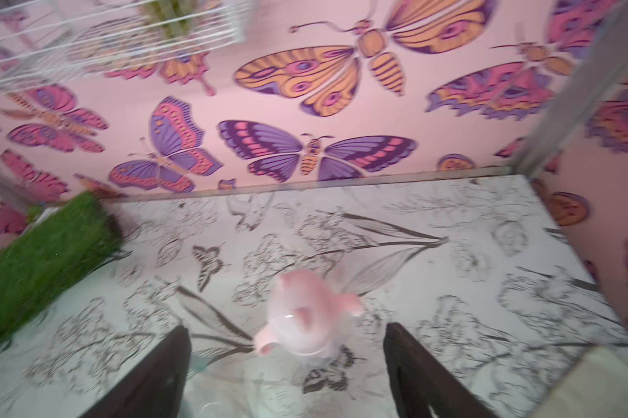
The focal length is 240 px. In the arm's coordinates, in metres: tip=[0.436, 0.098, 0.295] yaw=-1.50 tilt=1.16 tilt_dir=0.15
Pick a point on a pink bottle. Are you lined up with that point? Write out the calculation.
Pink bottle: pixel (305, 308)
Spot straight below the gripper: (330, 390)
Gap right in the picture ~ -0.005 m
Gap up in the picture ~ 0.041 m
Picture right, in the arm's axes = (cos(yaw), sin(yaw)) = (cos(-1.50), sin(-1.50)) = (0.071, -0.997)
Picture up, in the arm's axes = (-sin(yaw), cos(yaw)) = (0.997, 0.071)
Move = gap right * picture right + gap up * picture up = -0.005 * (0.071, -0.997) + 0.041 * (0.997, 0.071) = (0.041, 0.008) m
Goal = tip + move = (0.436, 0.098) + (0.041, 0.008) = (0.477, 0.106) m
Length of the move = sqrt(0.041**2 + 0.008**2) = 0.042 m
Lined up (within 0.02 m)? 0.042 >= 0.02, so no
